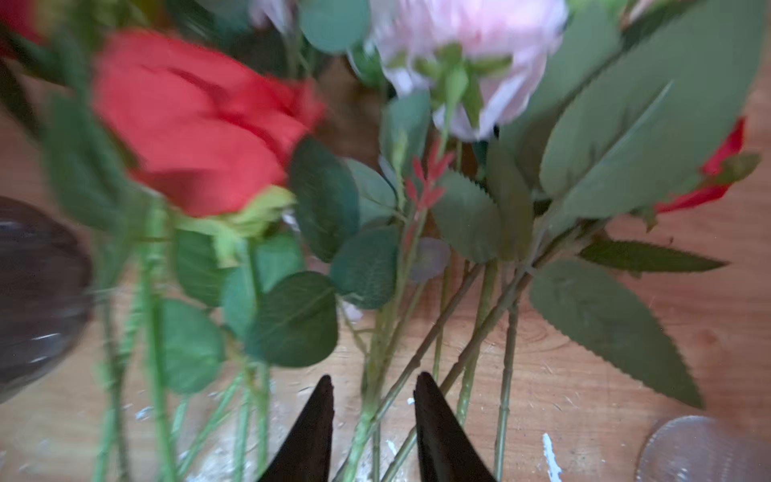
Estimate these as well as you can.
Q1. If you convert top-origin pixel y to y-up coordinates using y' = height - y, which has the smaller y', the red rose located at <213, 124> or the frilly pink bloom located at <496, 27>?
A1. the red rose

Q2. To keep a tool well away from the frilly pink bloom, on which side of the red rose located at <213, 124> should it wait, left or right in the image?
A2. left

Q3. To find the red rose located at <213, 124> in the image after spotting the frilly pink bloom, should I look left or right?
A3. left

Q4. Reading the photo row by row from the top, which of the frilly pink bloom or the red rose located at <213, 124> would you reach first?
A4. the frilly pink bloom

